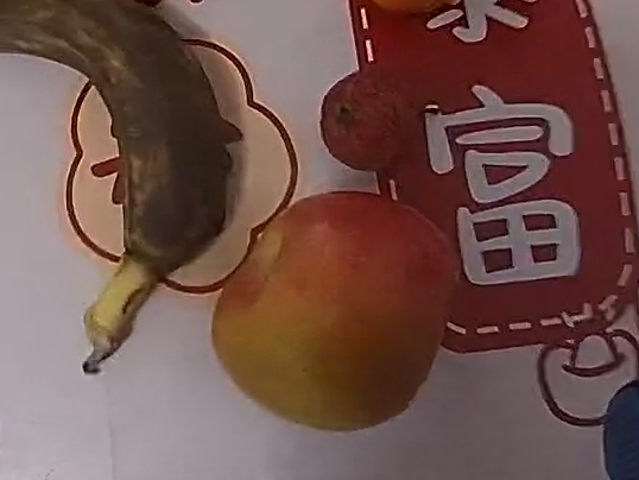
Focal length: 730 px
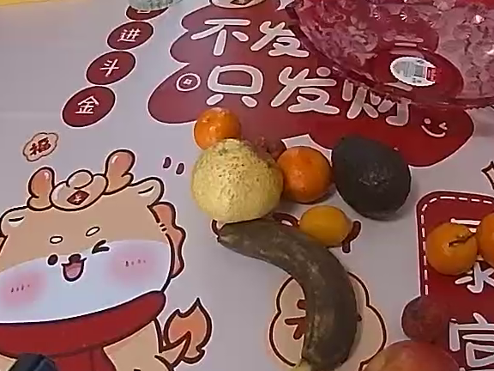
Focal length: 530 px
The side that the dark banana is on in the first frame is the left.
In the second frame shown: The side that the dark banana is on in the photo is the right.
